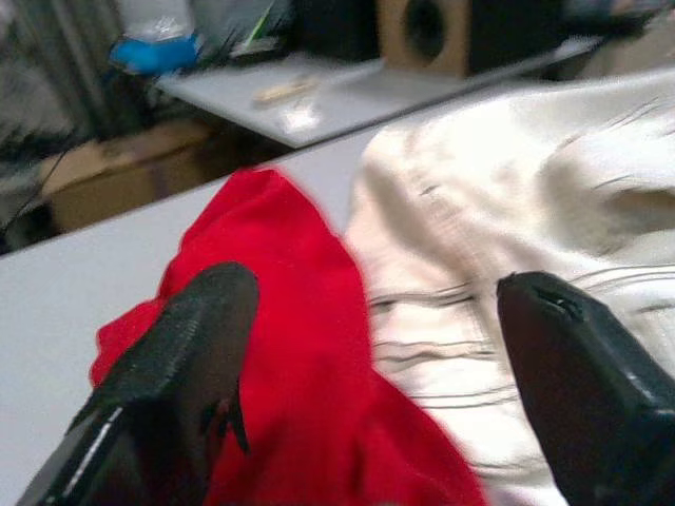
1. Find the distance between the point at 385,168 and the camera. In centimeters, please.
~38.7 cm
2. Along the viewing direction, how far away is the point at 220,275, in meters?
~0.087 m
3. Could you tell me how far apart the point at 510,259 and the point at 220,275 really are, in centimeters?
~17.2 cm
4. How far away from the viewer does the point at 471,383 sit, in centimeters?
~18.2 cm
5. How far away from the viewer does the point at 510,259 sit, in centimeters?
~21.8 cm
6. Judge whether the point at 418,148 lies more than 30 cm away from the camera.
yes
